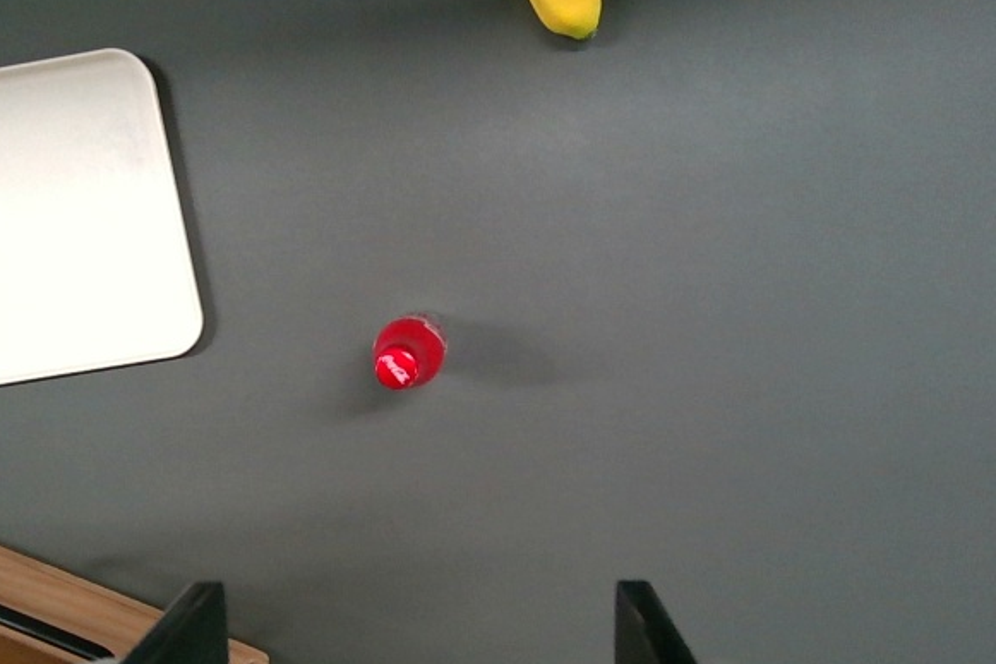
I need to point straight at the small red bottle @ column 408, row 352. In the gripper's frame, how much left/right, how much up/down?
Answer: 22 mm left, then 27 mm up.
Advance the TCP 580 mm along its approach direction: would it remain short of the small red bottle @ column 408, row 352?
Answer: No.
